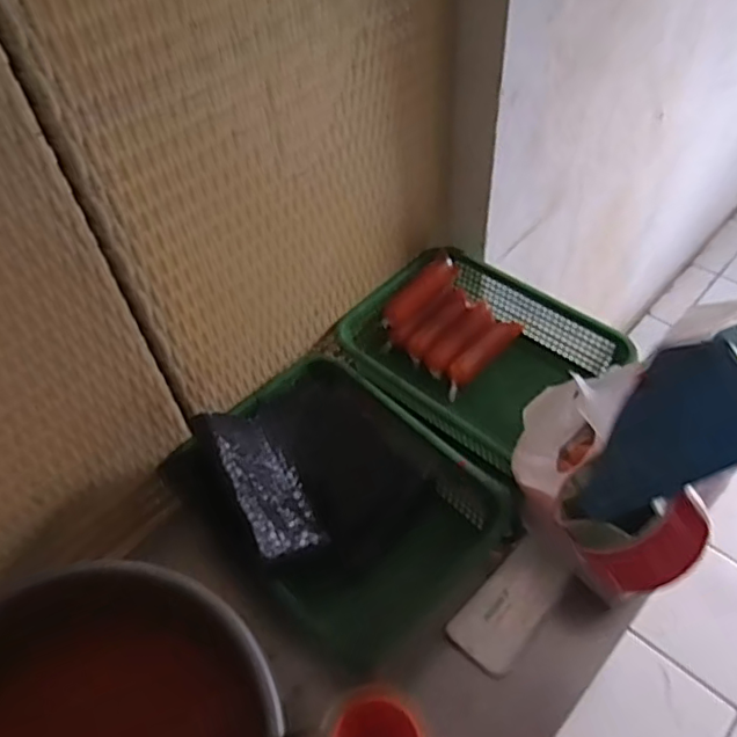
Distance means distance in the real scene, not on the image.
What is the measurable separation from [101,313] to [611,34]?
2.605 ft

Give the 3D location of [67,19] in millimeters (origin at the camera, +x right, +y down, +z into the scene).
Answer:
(-225, -262, 504)

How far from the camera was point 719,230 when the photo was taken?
2.33 meters

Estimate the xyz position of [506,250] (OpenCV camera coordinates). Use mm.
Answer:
(221, -187, 1070)

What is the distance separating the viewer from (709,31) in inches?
51.80

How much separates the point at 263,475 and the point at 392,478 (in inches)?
6.88

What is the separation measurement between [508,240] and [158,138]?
61.5 centimetres

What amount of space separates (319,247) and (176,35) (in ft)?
1.05

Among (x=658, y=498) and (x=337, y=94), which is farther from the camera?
(x=337, y=94)

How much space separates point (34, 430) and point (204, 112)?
1.155 feet

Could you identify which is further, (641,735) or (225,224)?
(641,735)

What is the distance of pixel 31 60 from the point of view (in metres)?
0.50

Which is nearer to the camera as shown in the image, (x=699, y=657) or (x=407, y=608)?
(x=407, y=608)

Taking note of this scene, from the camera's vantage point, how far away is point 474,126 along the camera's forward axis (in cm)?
89.4

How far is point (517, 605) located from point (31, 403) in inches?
21.60

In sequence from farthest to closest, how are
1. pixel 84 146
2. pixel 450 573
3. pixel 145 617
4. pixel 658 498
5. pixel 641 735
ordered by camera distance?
pixel 641 735, pixel 450 573, pixel 145 617, pixel 84 146, pixel 658 498

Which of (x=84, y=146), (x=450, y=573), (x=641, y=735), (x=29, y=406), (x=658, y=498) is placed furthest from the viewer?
(x=641, y=735)

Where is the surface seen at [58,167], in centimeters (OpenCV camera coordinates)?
(-25.6, -16.6, 55.4)

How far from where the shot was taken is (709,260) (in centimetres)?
223.8

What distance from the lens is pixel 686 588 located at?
152.8 cm

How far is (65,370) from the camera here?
65.4cm

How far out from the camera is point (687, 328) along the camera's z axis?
69.6cm

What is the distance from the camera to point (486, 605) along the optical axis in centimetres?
74.5
